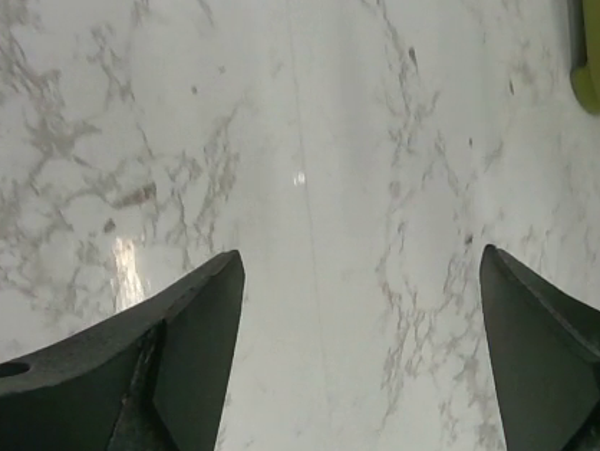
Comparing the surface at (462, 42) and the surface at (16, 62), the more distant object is the surface at (462, 42).
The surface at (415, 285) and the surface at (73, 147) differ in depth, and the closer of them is the surface at (73, 147).
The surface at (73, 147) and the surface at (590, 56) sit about 48 centimetres from each other.
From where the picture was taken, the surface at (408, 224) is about 44 centimetres away.
